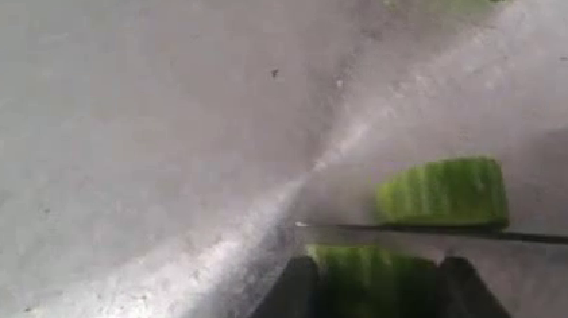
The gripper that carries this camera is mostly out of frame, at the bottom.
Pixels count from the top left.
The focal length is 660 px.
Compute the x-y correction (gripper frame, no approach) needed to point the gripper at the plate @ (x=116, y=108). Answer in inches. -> Shift 2.2 in to the left and 1.1 in up.
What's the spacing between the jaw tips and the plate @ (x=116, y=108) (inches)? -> Around 2.7 in, I'd say.
